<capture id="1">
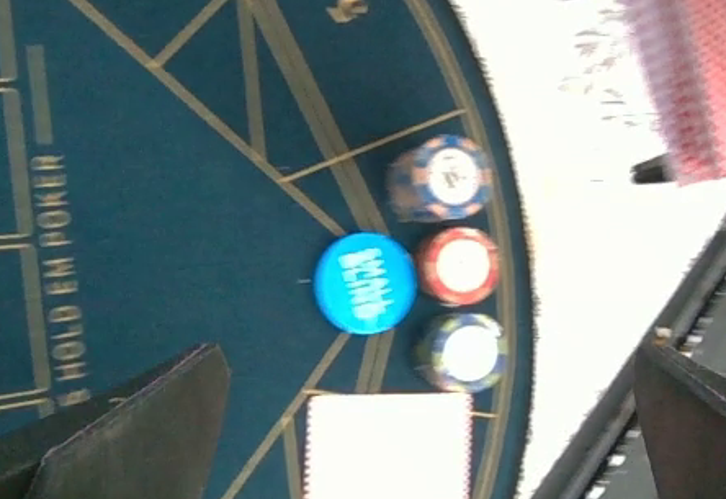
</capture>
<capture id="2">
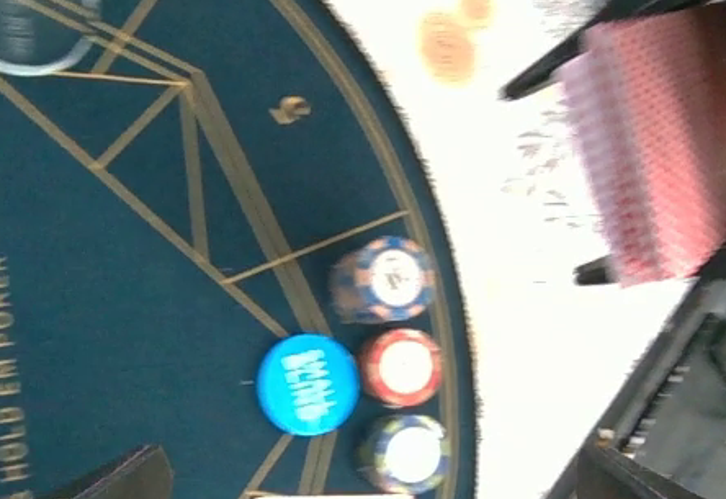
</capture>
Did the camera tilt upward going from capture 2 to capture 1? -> no
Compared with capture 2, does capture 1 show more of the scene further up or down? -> down
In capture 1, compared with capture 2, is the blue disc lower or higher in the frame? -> higher
